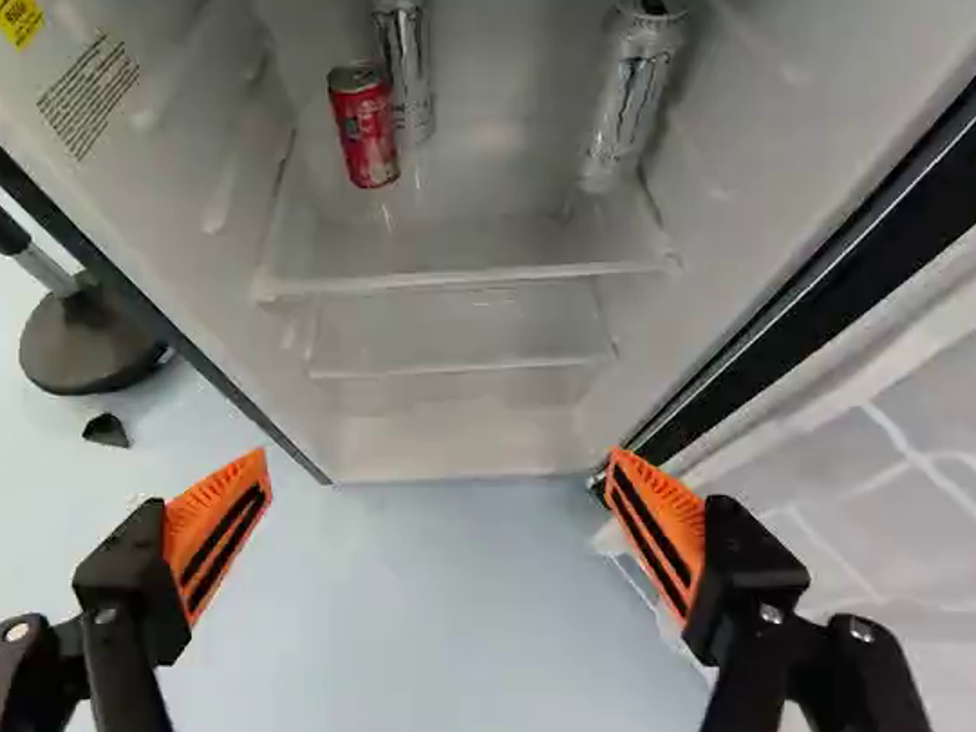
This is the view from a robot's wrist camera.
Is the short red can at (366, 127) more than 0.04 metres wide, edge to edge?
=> yes
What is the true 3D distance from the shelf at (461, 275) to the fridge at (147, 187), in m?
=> approx. 0.246 metres
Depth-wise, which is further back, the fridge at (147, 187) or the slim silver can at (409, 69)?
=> the slim silver can
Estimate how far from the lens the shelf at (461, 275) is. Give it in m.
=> approx. 0.400 metres
